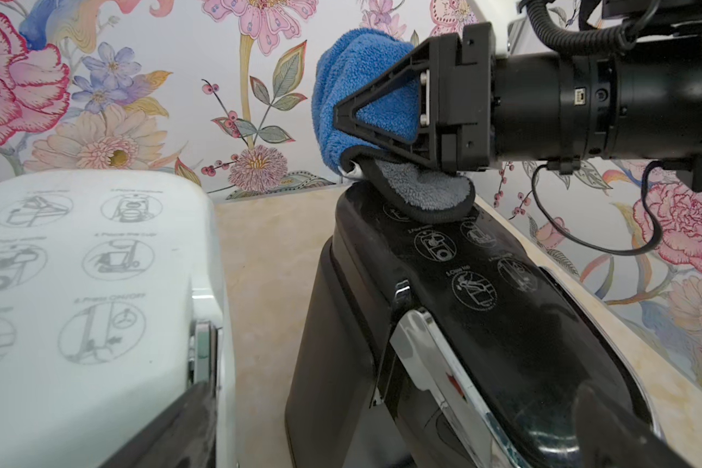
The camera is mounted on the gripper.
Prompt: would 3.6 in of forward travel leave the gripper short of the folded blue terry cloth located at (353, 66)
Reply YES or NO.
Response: YES.

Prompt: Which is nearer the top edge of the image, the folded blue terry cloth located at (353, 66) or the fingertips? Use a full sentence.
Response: The folded blue terry cloth located at (353, 66) is closer to the top edge than the fingertips.

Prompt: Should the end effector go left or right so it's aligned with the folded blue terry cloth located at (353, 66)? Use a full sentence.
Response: For alignment with the folded blue terry cloth located at (353, 66), the direction of travel is left.

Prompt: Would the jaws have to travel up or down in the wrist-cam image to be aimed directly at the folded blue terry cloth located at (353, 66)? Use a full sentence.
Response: The gripper, to aim squarely at the folded blue terry cloth located at (353, 66), must move in the image up.

